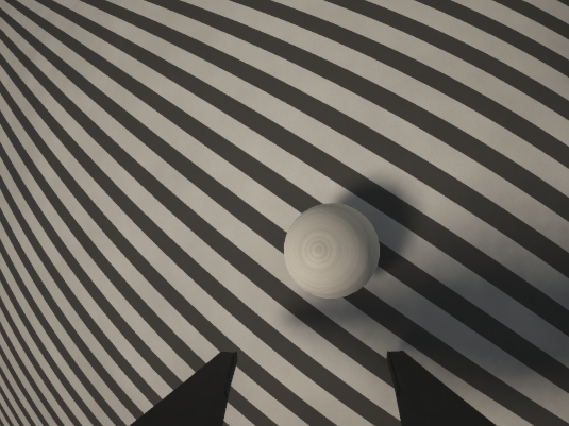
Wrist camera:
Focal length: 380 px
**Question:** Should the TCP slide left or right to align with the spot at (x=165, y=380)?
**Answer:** Left.

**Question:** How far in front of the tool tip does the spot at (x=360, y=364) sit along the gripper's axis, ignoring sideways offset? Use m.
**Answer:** 0.008 m.

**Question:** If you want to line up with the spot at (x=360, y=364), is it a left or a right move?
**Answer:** Right.

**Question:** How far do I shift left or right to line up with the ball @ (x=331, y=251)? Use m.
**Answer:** 0.007 m right.

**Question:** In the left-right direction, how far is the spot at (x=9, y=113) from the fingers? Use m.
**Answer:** 0.307 m left.

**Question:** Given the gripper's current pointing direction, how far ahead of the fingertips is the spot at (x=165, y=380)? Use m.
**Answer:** 0.030 m.

